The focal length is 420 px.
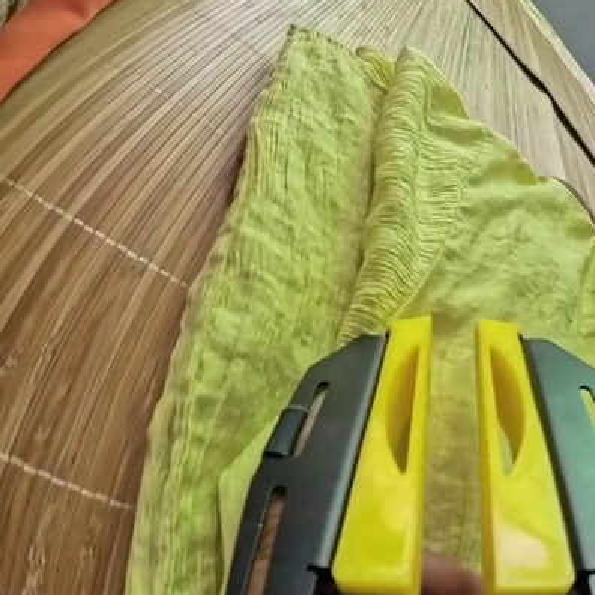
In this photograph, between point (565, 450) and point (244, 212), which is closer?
point (565, 450)

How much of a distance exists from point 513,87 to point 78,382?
681mm

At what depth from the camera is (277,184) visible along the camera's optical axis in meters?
0.19

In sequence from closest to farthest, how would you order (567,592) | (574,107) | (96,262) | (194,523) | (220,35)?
(567,592) < (194,523) < (96,262) < (220,35) < (574,107)

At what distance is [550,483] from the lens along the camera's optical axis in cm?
6.3

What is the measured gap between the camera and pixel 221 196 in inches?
7.42

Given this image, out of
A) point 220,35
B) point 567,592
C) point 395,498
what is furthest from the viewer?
point 220,35

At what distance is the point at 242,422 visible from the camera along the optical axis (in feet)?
0.47

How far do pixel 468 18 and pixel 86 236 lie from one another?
685mm

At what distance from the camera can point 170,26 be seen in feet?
0.70

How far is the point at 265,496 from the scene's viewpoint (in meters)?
0.08

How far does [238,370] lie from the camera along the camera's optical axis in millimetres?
149

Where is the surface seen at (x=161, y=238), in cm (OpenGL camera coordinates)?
(-5.3, 2.3, -16.6)

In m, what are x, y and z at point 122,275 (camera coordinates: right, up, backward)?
(-0.063, 0.008, -0.152)

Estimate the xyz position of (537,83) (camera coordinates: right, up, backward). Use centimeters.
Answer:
(42.9, 43.4, -67.7)

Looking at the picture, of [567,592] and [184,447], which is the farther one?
[184,447]

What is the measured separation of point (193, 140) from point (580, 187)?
65.3cm

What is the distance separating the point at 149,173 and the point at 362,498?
15.3cm

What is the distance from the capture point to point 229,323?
0.504 feet

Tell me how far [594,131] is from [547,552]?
1228 mm

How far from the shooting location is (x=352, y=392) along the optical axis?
0.10m

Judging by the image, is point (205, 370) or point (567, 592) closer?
point (567, 592)

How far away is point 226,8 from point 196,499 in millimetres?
271
